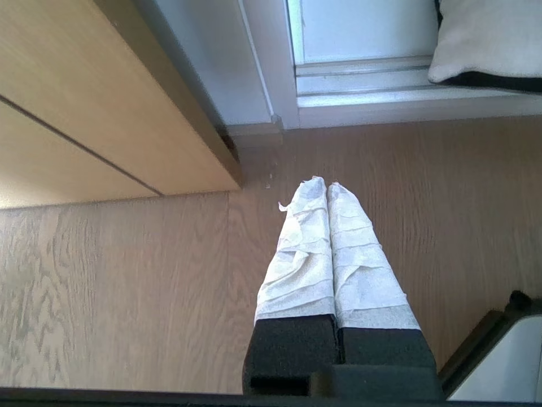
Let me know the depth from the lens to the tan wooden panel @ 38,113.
~40.7 centimetres
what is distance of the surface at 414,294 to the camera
~66.9 centimetres
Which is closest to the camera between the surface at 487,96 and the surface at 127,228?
The surface at 487,96
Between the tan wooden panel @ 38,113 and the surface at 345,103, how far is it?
~49.7 centimetres
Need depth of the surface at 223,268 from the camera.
~72.8 centimetres
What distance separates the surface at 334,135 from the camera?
~76.9 centimetres
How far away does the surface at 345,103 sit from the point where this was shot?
~69.8 centimetres
